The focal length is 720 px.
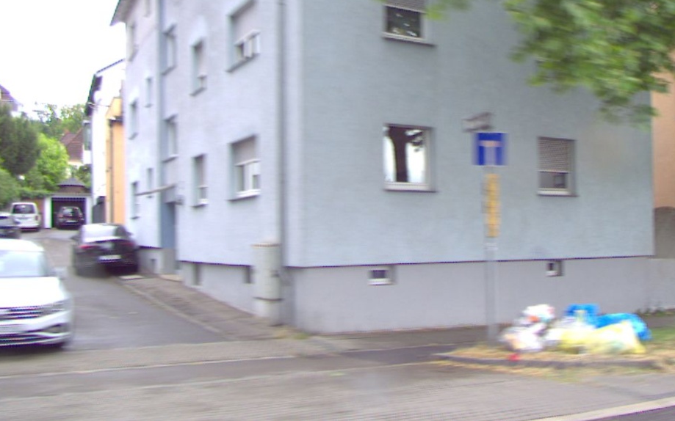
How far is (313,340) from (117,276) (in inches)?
415

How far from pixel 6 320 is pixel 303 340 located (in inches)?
161

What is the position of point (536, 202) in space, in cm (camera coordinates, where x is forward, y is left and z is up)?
(1455, -407, 15)

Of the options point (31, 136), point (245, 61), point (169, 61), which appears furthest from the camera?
point (31, 136)

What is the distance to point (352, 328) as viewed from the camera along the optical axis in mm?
12542

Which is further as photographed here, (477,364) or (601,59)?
(477,364)

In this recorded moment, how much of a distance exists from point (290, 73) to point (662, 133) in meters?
13.2

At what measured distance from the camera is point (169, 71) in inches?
803

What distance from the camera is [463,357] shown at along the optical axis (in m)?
8.68

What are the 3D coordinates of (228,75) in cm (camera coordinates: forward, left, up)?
(1528, 226, 270)

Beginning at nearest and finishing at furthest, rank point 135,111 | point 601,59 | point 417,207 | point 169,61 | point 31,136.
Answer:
point 601,59 → point 417,207 → point 169,61 → point 135,111 → point 31,136

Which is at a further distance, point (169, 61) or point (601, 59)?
point (169, 61)

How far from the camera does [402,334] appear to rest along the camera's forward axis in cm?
1191

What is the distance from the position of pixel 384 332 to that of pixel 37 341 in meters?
5.39

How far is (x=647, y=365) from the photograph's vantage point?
7.74 m

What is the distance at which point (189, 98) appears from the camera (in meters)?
17.8

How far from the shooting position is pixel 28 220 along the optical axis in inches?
1837

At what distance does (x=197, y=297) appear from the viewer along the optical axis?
1605cm

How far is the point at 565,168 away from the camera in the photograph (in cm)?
1519

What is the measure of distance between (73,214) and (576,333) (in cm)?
4717

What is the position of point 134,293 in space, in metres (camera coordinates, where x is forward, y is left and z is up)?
(17.32, 4.75, -1.88)

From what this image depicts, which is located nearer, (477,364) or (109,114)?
(477,364)

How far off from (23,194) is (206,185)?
41017mm
